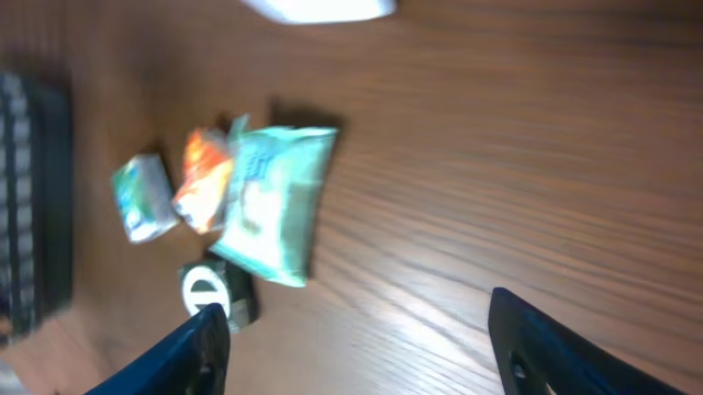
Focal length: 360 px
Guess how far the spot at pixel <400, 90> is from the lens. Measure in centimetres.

22.9

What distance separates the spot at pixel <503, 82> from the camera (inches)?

7.8

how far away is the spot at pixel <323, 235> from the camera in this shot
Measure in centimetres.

27.2

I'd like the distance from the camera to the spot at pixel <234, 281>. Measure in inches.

11.9

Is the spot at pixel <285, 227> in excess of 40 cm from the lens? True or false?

false

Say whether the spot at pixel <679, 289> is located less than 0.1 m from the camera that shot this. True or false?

false

